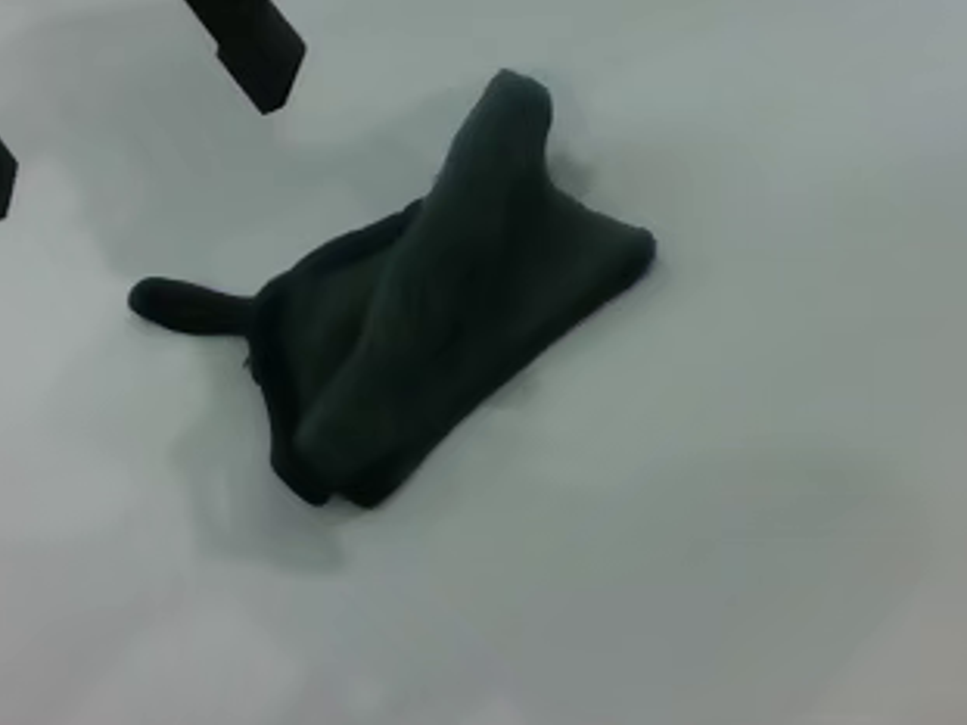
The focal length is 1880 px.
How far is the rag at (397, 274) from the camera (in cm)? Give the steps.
True size: about 9.7 cm
Edge pixels: (263, 391), (545, 146)
Size in the image = sqrt((545 - 263)^2 + (391 - 146)^2) = 374 px
Distance = focal length * true size / size in the image = 1880 * 9.7 / 374 = 48.8 cm
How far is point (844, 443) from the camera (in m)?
0.421
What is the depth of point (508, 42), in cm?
59.3
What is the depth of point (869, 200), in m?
0.488
